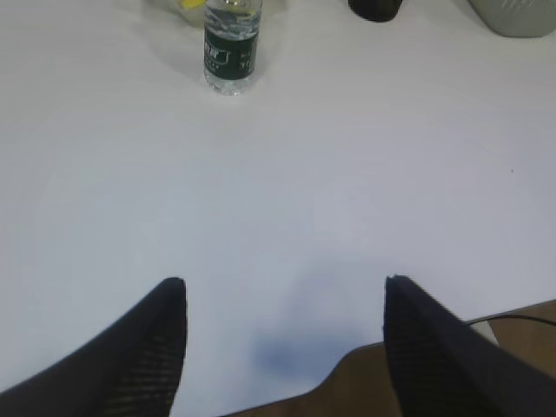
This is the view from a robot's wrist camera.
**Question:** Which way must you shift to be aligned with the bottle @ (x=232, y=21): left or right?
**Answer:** left

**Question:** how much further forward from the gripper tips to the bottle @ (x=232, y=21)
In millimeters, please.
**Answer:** 365 mm

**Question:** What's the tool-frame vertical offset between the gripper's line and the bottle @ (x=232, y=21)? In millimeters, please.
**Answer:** up: 80 mm

